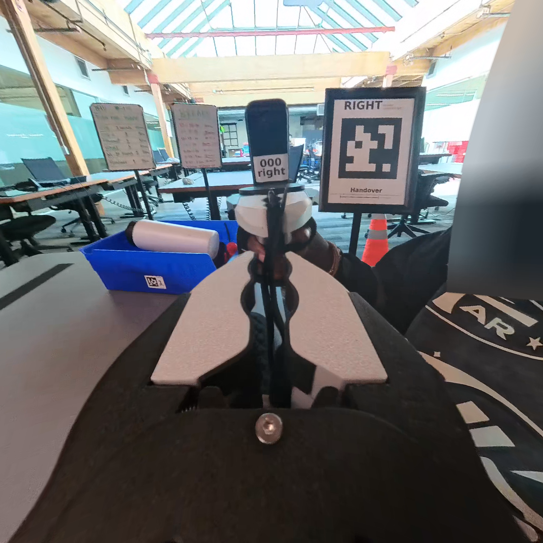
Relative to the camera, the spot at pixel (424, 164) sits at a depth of 2.8 m.
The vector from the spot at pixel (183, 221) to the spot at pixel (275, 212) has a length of 0.5 m.
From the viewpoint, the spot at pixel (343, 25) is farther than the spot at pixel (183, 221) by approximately 4.3 m.
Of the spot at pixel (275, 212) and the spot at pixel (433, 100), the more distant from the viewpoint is the spot at pixel (433, 100).
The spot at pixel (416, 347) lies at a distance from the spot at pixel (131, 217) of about 4.6 m.
